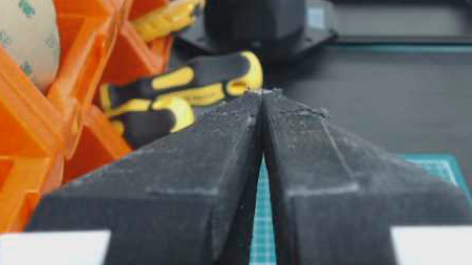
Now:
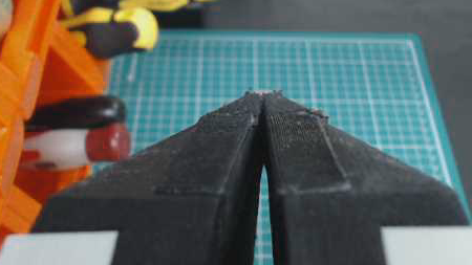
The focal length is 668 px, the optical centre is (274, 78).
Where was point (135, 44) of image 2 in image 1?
[172, 131]
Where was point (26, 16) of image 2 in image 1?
[71, 70]
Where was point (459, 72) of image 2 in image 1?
out of view
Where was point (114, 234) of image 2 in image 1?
on the gripper
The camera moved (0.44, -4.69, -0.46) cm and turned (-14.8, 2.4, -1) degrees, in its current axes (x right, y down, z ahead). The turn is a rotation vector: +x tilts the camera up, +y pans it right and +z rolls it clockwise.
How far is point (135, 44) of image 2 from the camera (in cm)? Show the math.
In image 1: (172, 131)
Lens distortion: small
Corrected for the turn = (172, 131) rotated by (14.8, -2.4, 1) degrees = (142, -45)
Shift in y = -45 - 44 = -89 px
Pixels from centre = -45 - 78 = -123 px
Depth = (focal length * move down - pixels from centre * move ahead) / shift = (668 * (-4.69) - (-123) * (-0.46)) / (-89) = (-3132.92 - 56.58) / (-89) = -3189.5 / (-89) = 35.8 cm
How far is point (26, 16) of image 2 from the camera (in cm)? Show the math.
In image 1: (71, 70)
Lens distortion: small
Corrected for the turn = (71, 70) rotated by (14.8, -2.4, 1) degrees = (33, -113)
Shift in y = -113 - 16 = -129 px
Pixels from centre = -113 - 78 = -191 px
Depth = (focal length * move down - pixels from centre * move ahead) / shift = (668 * (-4.69) - (-191) * (-0.46)) / (-129) = (-3132.92 - 87.86) / (-129) = -3220.78 / (-129) = 25.0 cm
